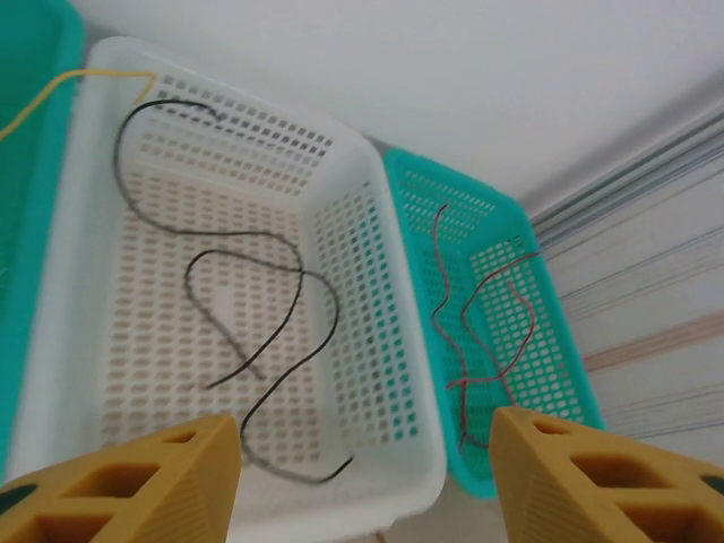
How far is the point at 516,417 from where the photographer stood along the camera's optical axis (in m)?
0.083

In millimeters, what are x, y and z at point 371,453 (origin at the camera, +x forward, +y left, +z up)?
(360, -12, -151)

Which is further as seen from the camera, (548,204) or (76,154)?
(548,204)

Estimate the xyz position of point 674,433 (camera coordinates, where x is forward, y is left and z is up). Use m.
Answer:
(0.610, -0.444, -0.231)

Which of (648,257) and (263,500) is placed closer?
(263,500)

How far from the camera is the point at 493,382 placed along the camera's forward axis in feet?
1.852

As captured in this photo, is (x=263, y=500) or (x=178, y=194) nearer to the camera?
(x=263, y=500)

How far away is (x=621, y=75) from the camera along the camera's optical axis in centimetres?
58.6

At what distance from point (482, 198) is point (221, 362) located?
1.286 feet

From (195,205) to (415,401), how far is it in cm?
26.5

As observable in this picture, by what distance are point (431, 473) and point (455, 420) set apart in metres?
0.191

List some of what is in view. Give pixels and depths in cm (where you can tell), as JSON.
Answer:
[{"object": "black cable", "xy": [270, 335]}, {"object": "yellow cable", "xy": [97, 74]}, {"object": "white basket", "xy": [373, 306], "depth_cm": 40.2}]

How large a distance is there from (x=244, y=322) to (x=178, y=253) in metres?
0.083

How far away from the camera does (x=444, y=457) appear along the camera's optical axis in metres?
0.327

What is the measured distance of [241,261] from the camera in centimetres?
41.6

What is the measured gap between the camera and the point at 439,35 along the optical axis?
0.489m

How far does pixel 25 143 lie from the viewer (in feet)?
0.896

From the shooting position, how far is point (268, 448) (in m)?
0.353
